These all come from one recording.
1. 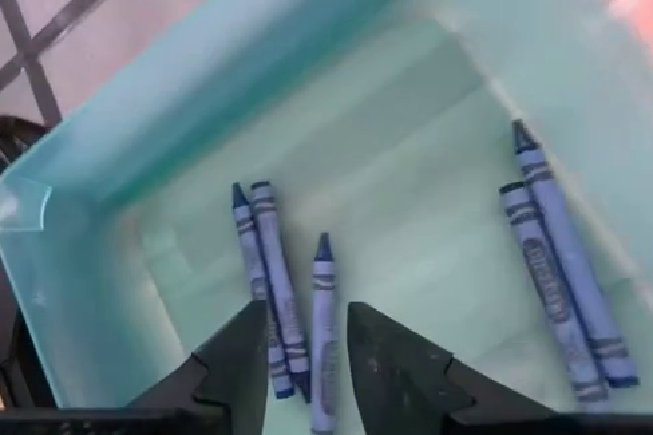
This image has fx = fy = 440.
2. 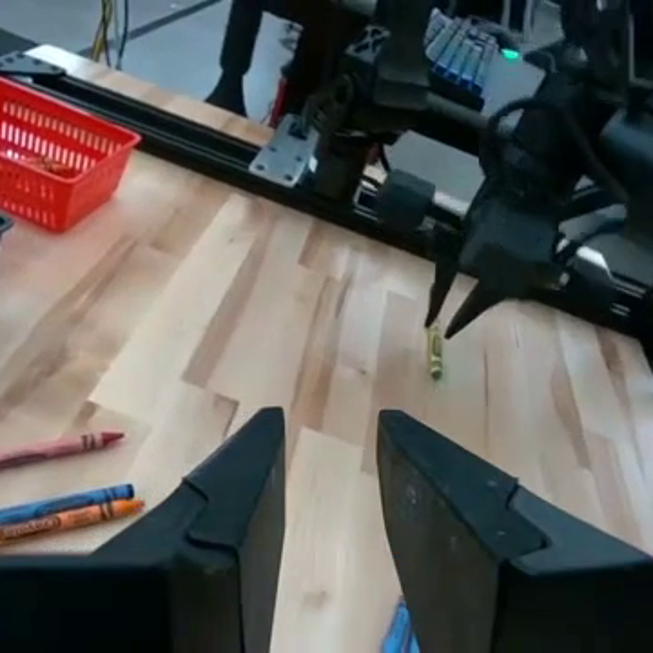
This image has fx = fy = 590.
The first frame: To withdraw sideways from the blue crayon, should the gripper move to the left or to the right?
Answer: Left
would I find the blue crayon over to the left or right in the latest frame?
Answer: Left
